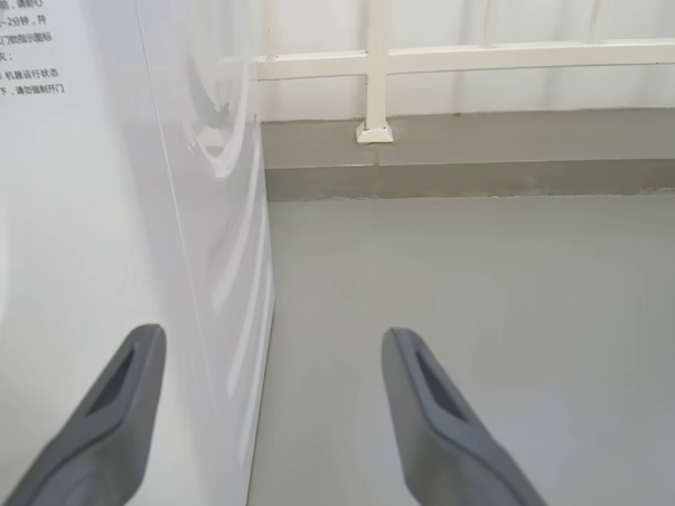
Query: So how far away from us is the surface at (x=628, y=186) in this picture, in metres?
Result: 1.028 m.
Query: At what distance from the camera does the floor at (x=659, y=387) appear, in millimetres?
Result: 670 mm.
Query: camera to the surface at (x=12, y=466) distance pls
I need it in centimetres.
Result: 36.2 cm.
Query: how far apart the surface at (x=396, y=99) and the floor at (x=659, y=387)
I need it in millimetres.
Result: 722 mm.
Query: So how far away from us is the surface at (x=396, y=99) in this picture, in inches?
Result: 45.7 in.
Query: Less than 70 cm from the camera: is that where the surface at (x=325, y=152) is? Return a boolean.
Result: False
